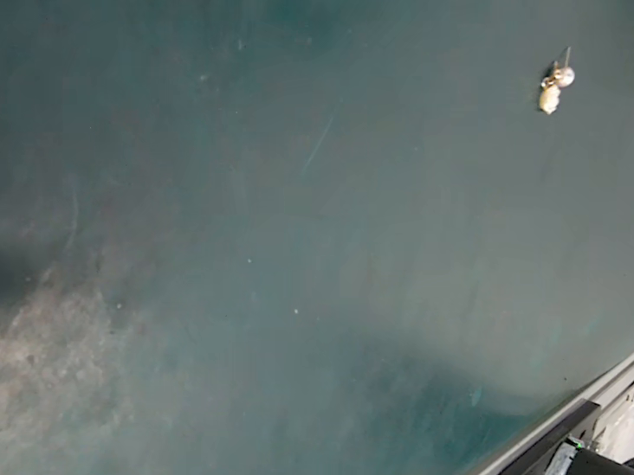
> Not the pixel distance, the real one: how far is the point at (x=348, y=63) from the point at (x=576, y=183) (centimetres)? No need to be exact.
My estimate is 24 centimetres.
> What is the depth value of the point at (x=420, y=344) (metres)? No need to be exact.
Maybe 0.26 metres.
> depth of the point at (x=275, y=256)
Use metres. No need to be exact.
I'd estimate 0.16 metres.
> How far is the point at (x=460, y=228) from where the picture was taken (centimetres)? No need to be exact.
About 26 centimetres.
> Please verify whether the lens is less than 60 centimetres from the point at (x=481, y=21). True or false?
True.
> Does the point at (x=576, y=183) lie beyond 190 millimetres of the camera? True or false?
True.
